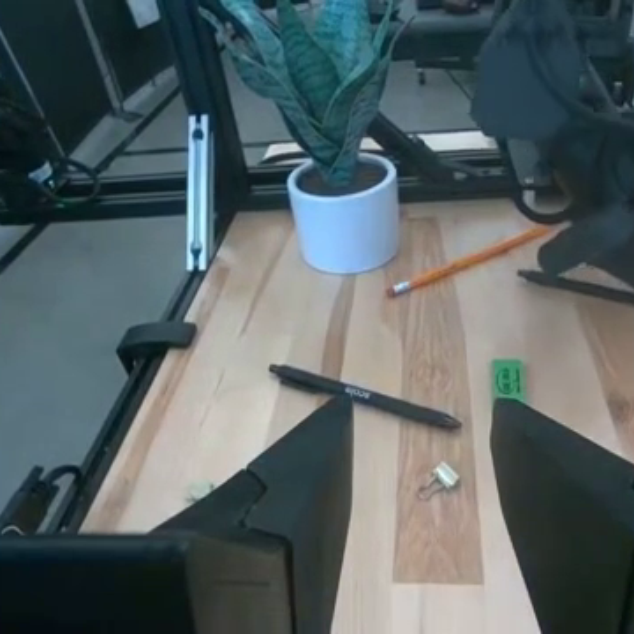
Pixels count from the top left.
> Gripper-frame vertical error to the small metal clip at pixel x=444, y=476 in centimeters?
14.7 cm down.
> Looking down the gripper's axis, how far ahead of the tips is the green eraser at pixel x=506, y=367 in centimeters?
Approximately 26.4 cm.
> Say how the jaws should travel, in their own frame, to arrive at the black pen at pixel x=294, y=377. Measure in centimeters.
6.4 cm to the left, 12.5 cm down, 27.0 cm forward.
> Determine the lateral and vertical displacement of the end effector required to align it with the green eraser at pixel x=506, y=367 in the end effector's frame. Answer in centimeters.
8.3 cm to the right, 11.3 cm down.
